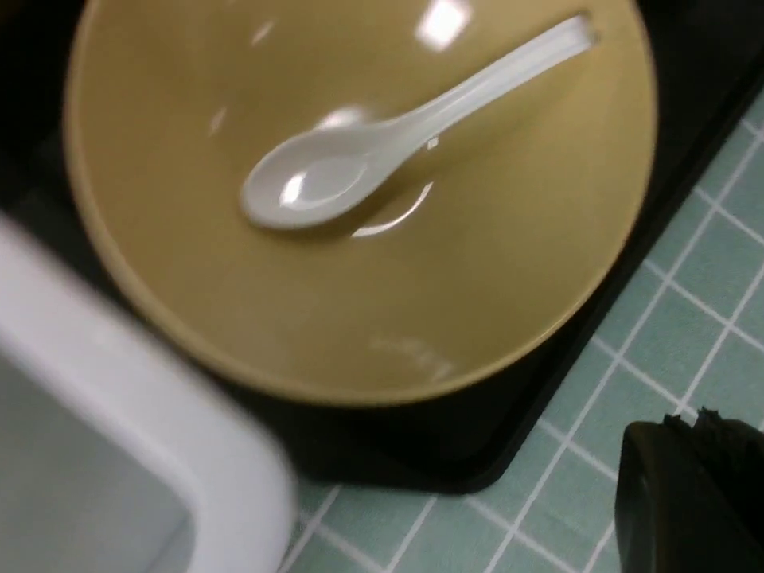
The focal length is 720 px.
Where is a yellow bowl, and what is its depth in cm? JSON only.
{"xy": [367, 311], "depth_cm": 31.3}
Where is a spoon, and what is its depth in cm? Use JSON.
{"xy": [324, 169], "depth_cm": 32.8}
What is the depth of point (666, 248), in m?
0.369
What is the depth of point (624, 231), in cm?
28.0
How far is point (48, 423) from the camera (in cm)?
31.8
